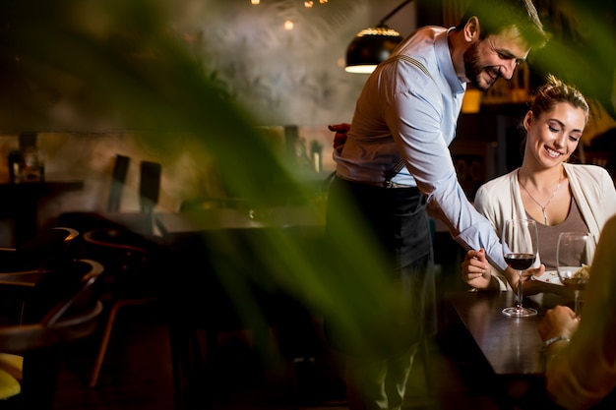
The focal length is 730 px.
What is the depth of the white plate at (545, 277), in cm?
155.4
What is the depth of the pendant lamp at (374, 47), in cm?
427.7
